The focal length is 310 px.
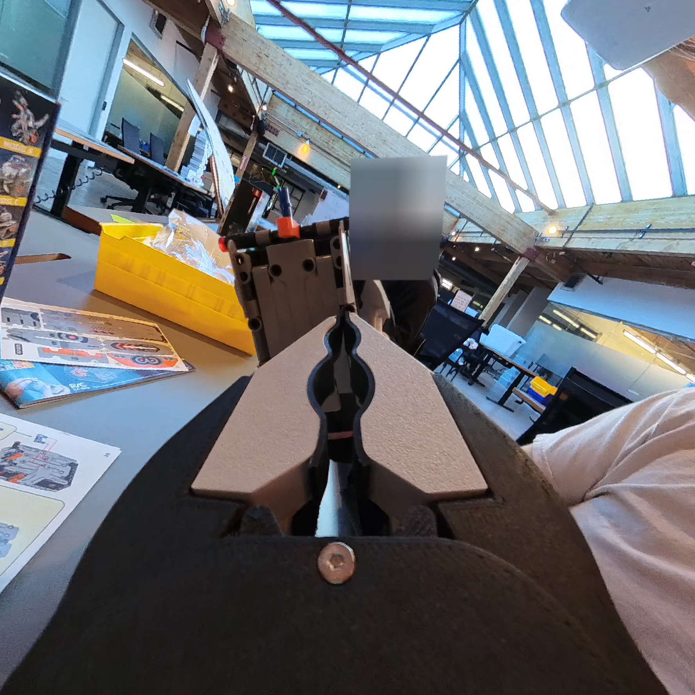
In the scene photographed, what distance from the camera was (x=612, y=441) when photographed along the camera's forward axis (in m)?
0.354

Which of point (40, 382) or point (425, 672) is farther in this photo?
point (40, 382)

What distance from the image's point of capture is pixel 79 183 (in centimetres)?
370.2

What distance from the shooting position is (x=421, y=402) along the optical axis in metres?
0.086

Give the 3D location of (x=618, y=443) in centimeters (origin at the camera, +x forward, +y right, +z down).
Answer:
(35.0, 30.0, 10.6)

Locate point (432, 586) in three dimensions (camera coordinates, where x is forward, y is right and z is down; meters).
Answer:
(0.048, 0.013, 0.036)

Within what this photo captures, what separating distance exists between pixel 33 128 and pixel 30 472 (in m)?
0.282

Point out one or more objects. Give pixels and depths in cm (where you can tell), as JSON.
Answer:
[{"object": "yellow bin", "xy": [167, 278], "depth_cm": 48.5}, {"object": "grey table", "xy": [142, 411], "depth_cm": 31.7}, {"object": "red ring", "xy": [338, 436]}]

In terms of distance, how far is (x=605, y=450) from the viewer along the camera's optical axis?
0.354m

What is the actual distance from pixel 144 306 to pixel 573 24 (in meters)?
2.633

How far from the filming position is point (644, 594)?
24.7 centimetres

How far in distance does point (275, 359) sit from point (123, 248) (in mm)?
495

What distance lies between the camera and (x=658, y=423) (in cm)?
32.6

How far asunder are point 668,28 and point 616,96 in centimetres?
389.7

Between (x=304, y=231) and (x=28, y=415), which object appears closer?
(x=304, y=231)

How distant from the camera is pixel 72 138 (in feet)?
6.458

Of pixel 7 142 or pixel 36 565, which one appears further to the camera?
pixel 7 142

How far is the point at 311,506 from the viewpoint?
300 millimetres
